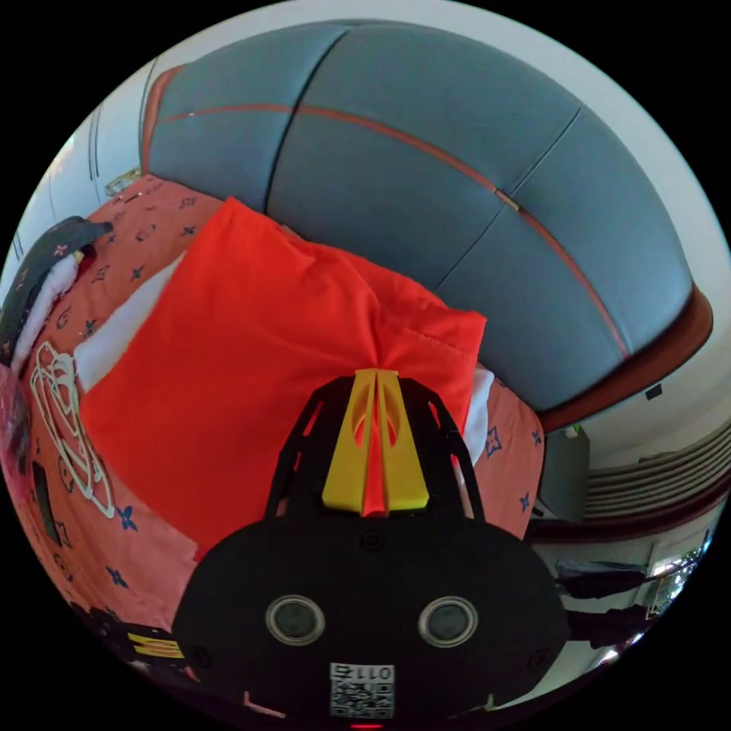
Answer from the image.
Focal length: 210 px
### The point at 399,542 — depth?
4.3 cm

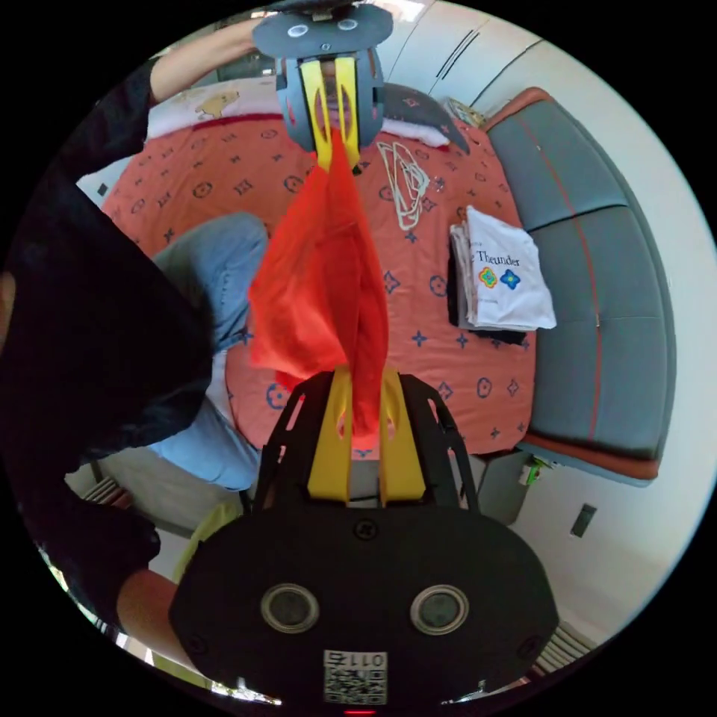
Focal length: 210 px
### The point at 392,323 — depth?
68.9 cm

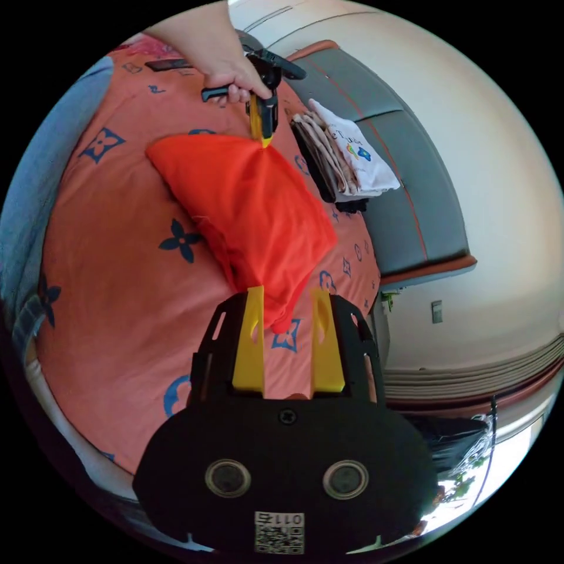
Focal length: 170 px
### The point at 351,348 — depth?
7.3 cm

